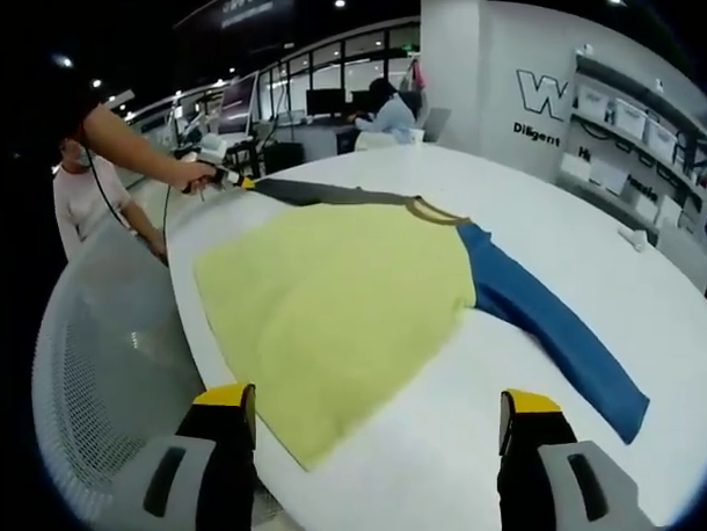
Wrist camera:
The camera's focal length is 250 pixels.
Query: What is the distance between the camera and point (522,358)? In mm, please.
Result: ~197 millimetres
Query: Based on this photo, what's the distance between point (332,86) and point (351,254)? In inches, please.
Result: ~195.6 inches
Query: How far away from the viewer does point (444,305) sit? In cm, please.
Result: ~26.3 centimetres
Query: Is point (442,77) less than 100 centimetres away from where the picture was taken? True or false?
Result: False
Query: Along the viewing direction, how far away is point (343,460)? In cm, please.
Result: ~14.3 centimetres
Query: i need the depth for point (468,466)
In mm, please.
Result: ~126 millimetres
